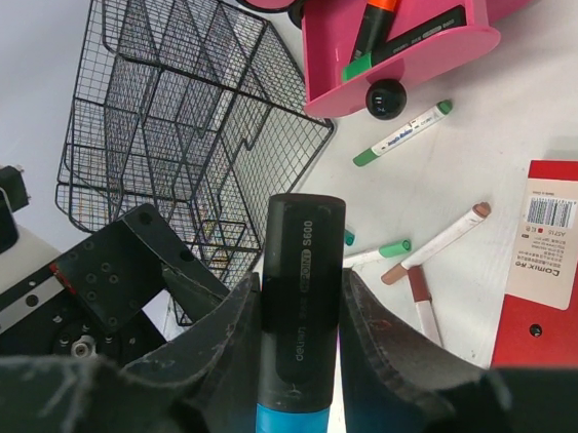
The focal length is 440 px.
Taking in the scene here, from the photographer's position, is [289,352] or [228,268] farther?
[228,268]

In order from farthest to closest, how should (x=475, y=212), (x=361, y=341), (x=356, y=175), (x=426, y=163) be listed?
1. (x=356, y=175)
2. (x=426, y=163)
3. (x=475, y=212)
4. (x=361, y=341)

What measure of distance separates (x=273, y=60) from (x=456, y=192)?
40.5cm

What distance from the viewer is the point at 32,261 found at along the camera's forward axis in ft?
0.782

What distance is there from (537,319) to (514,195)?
0.092 m

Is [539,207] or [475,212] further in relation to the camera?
[475,212]

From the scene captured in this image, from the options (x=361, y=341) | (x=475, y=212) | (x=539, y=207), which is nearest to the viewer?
(x=361, y=341)

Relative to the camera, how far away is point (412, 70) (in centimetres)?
30.7

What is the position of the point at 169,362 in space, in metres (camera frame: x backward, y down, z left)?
(-0.073, 0.024, 0.020)

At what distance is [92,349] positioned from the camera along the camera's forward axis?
247 millimetres

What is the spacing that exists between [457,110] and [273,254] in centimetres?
29.5

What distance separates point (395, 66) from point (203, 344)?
0.269 m

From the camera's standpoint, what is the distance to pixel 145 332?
0.268 meters

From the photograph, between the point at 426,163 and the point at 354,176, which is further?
the point at 354,176

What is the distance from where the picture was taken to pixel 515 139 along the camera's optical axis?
1.056ft

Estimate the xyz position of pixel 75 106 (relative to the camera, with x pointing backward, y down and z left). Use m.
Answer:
(-0.777, -0.189, 0.366)

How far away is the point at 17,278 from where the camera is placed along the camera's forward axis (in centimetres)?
23.2

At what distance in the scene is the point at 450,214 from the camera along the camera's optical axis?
1.199ft

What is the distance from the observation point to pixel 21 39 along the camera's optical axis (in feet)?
2.439

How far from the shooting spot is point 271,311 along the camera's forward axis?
0.138 metres

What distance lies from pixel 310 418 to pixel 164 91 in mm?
731

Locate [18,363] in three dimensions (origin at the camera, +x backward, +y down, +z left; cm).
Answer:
(-3.5, 1.1, 2.1)

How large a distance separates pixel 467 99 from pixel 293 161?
0.864 ft
